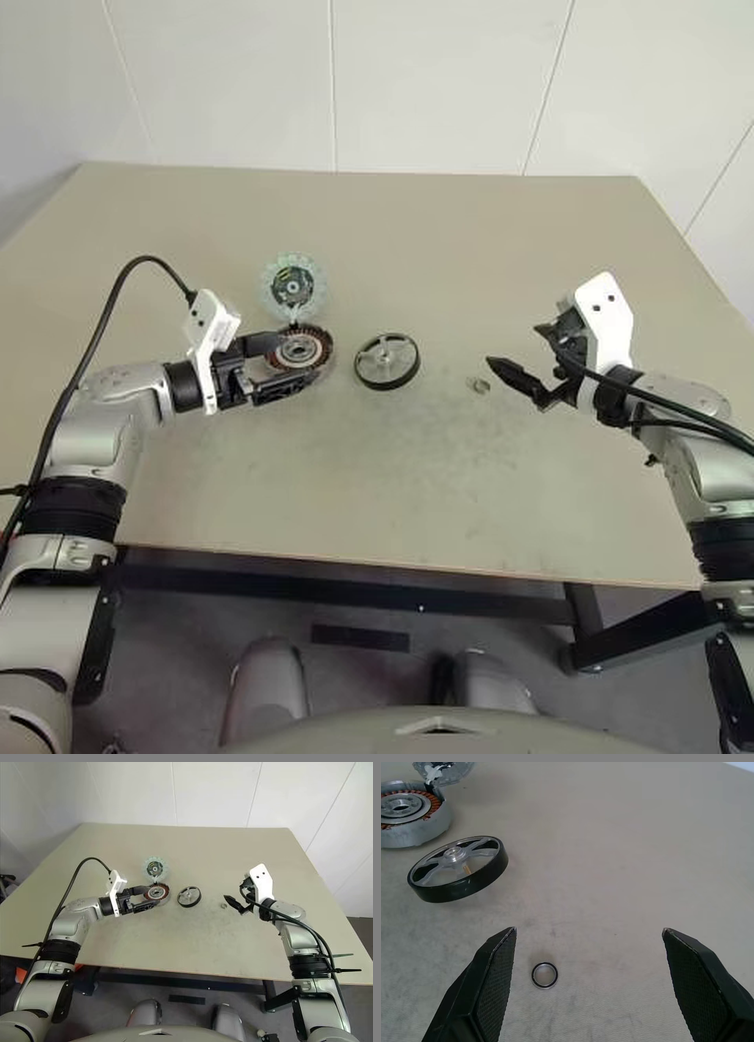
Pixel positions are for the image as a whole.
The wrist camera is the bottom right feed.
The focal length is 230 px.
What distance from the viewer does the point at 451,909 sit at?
0.19 m

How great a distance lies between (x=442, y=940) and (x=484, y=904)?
0.04 m

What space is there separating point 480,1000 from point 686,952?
7.2cm

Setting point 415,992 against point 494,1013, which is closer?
point 494,1013

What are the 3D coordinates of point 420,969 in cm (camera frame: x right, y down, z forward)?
(-9.7, 4.6, 15.4)

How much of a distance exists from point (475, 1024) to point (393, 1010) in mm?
117

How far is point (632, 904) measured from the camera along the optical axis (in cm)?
20.1

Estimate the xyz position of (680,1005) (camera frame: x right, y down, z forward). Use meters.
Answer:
(0.043, 0.038, 0.084)

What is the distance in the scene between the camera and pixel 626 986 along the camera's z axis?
15.5 cm

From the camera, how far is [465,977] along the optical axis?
0.07 m

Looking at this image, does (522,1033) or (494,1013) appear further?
(522,1033)

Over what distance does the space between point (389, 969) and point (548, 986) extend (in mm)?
108

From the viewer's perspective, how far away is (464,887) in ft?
0.53

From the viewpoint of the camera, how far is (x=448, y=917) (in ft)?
0.59

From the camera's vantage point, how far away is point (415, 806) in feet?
0.78

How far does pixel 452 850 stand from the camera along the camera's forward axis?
0.645 ft

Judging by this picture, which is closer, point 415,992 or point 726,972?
point 726,972
